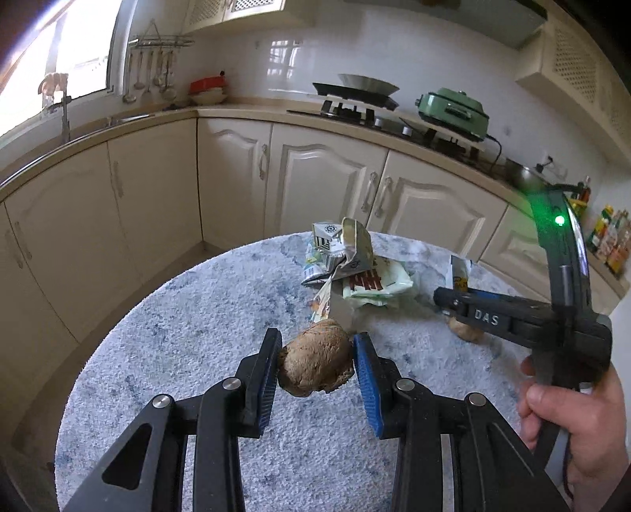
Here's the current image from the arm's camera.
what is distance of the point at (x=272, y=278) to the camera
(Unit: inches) That's 8.6 in.
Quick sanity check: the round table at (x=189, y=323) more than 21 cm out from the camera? Nope
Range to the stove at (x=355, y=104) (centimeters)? Estimated at 70.1 cm.
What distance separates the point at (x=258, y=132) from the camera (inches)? The depth is 30.4 in.
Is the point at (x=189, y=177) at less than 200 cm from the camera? Yep
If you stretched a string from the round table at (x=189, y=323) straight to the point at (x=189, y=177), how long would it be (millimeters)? Approximately 1048 mm.
